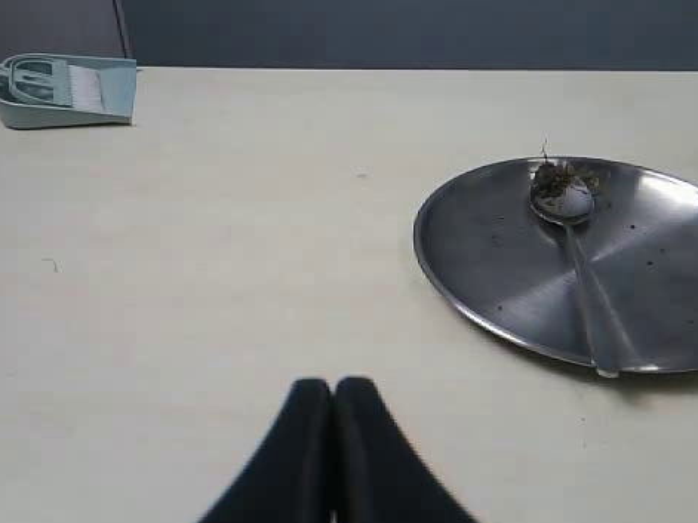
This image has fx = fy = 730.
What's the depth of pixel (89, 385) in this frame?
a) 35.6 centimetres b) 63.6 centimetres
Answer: a
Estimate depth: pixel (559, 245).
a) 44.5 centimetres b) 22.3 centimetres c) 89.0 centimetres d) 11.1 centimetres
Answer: a
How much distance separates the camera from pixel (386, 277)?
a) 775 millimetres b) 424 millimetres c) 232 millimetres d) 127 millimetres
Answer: b
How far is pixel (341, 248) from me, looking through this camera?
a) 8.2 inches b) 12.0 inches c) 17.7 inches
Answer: c
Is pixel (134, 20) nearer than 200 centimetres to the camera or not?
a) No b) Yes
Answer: b
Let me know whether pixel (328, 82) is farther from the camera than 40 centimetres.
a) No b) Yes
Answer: b
